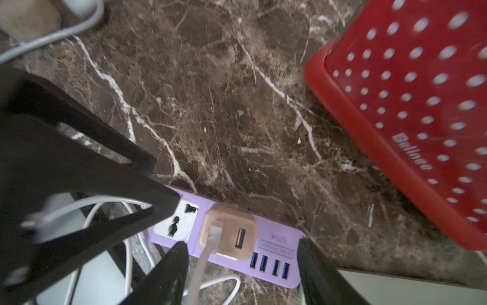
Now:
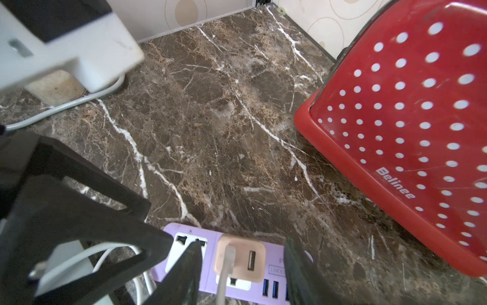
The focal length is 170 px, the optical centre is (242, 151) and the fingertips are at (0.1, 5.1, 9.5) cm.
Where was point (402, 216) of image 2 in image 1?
[410, 187]
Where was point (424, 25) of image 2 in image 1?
out of view
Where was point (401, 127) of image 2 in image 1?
[441, 83]
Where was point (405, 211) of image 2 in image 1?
[415, 183]
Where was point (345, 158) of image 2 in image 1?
[359, 121]
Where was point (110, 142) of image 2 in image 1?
[94, 89]
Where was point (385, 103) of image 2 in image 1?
[426, 51]
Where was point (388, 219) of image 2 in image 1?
[393, 188]
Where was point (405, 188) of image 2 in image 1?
[423, 159]
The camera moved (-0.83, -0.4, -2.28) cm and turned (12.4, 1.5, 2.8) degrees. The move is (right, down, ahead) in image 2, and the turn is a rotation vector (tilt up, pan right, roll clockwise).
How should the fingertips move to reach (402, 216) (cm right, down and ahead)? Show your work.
Same point in image 1: (410, 187)
Lens distortion: small
Without the rotation = (410, 187) rotated by (-12.4, -1.5, -2.8) degrees = (415, 218)
Parallax in x = 415 - 402 = 13 px
Pixels from centre = 415 - 242 = 173 px
Depth = (focal length · move right - pixels from centre · move ahead) / parallax = (170 · (-0.83) - 173 · (-2.28)) / 13 = (-141.1 - (-394.44)) / 13 = 253.34 / 13 = 19.5 cm
Right of the camera ≈ 18.3 cm
Down from the camera ≈ 6.9 cm
Offset = (right, down, depth) - fingertips = (18.3, 6.9, 19.5) - (0.1, 5.1, 9.5) = (18.2, 1.8, 10.0) cm
Between the fingers? no
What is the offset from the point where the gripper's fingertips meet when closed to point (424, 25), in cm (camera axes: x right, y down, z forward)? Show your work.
Same point in image 1: out of view, so can't triangulate
Estimated depth ≈ 11.7 cm
Right of the camera ≈ 12.6 cm
Down from the camera ≈ -8.1 cm
Offset = (right, down, depth) - fingertips = (12.6, -8.1, 11.7) - (0.1, 5.1, 9.5) = (12.5, -13.2, 2.2) cm
Between the fingers? no
